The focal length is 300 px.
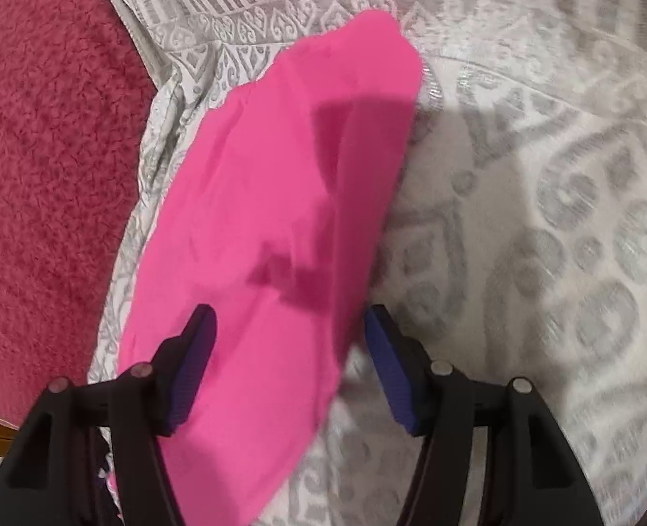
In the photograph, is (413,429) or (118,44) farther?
(118,44)

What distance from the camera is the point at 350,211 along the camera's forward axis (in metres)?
0.12

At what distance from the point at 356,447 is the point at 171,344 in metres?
0.10

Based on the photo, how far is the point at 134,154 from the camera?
0.35m

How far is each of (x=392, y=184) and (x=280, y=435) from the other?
0.15 metres

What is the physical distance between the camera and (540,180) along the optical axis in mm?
94

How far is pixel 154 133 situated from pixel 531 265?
42.5 cm

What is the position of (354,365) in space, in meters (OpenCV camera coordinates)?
(0.016, 0.051, 0.142)

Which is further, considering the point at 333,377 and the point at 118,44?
the point at 118,44

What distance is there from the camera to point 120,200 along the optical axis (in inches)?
14.66

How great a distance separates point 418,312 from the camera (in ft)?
0.41

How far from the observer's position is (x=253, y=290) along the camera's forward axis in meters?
0.18

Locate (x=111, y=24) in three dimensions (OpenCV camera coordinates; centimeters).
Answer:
(-26.8, -30.8, 21.6)

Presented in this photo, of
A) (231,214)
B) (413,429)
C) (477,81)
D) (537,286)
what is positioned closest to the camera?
(413,429)

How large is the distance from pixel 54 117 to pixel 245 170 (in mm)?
329

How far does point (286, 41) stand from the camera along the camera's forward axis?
19.7 centimetres

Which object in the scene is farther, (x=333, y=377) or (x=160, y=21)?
(x=160, y=21)

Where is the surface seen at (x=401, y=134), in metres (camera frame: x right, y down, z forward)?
(0.038, -0.059, 0.127)

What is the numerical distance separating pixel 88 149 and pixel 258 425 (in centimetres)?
41.2

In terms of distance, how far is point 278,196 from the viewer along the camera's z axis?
17.5cm

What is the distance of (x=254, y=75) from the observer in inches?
9.98

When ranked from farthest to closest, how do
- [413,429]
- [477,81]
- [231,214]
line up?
1. [231,214]
2. [477,81]
3. [413,429]

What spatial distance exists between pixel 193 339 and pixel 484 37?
0.19 metres
